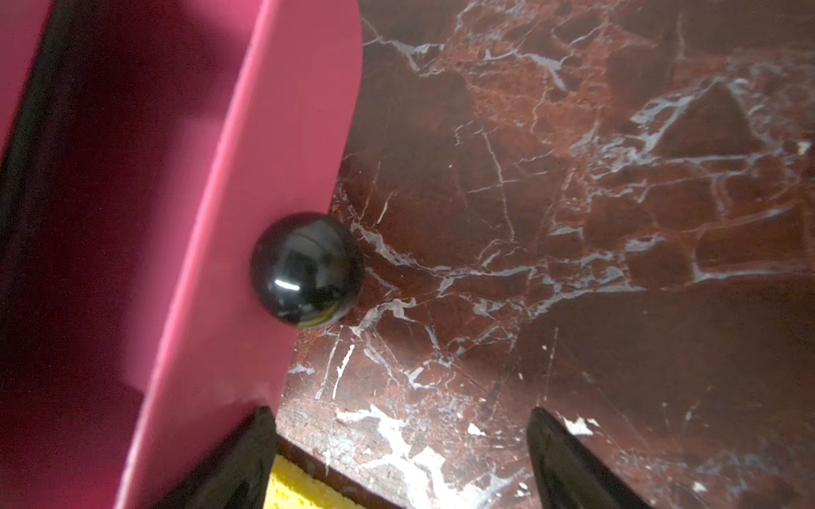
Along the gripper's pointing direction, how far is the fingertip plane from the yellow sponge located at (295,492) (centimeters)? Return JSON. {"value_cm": 2.1}
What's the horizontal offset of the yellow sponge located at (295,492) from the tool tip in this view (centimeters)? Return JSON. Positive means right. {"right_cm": -5.6}
